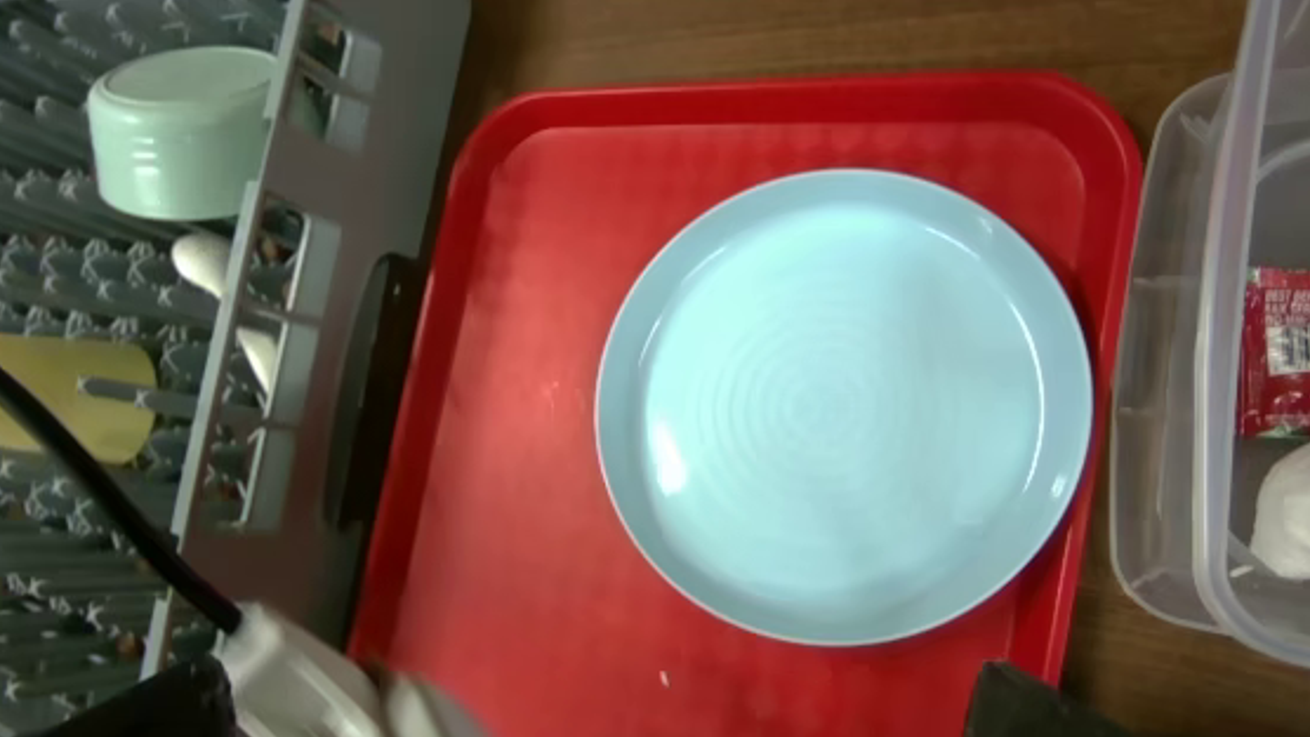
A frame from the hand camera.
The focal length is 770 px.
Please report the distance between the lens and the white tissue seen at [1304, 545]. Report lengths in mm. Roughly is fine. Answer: Roughly 217 millimeters.
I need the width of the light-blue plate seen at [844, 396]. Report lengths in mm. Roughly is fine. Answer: Roughly 186 millimeters.
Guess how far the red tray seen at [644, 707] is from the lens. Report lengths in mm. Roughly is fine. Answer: Roughly 326 millimeters.
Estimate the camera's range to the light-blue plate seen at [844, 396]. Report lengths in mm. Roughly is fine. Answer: Roughly 306 millimeters.
